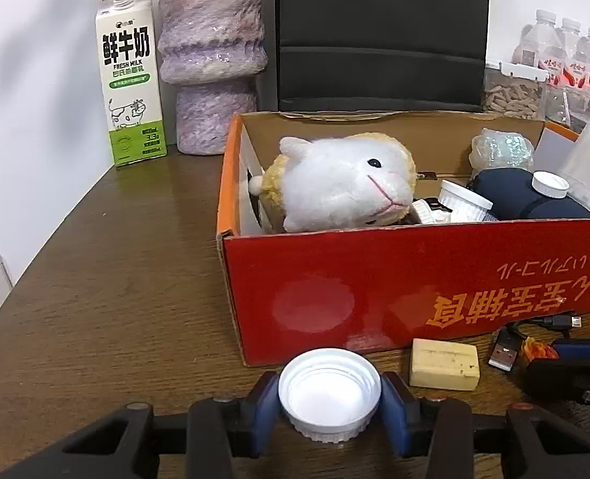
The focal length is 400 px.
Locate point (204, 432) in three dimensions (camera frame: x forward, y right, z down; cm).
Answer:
(8.0, -2.1, 4.2)

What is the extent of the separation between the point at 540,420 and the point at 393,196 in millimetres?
118

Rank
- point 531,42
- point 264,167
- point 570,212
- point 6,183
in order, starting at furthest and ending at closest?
point 6,183
point 531,42
point 264,167
point 570,212

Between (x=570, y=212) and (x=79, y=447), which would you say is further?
(x=570, y=212)

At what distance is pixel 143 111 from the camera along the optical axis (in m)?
0.462

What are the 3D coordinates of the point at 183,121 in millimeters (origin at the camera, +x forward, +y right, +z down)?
(473, -141, -150)

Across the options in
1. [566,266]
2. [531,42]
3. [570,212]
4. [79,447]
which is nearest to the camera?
[79,447]

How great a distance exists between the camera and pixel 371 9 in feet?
1.332

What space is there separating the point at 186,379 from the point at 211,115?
0.356 meters

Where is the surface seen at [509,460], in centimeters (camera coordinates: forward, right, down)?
(7.1, 4.9, 5.0)

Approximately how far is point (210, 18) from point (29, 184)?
1.446 ft

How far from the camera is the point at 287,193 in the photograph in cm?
18.5

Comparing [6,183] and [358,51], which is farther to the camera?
[6,183]

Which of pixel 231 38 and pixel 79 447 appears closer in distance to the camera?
pixel 79 447

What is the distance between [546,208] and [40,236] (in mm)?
760

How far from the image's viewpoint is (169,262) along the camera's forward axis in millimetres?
269

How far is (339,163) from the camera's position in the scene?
0.589 feet

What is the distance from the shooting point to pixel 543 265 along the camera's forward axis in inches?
6.48

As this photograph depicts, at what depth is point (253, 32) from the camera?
42.3cm

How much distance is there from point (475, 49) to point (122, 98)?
43.9 centimetres

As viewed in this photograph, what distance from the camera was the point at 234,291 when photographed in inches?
6.09

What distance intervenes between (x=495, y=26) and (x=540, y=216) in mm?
443

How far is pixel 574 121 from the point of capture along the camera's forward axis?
472 mm
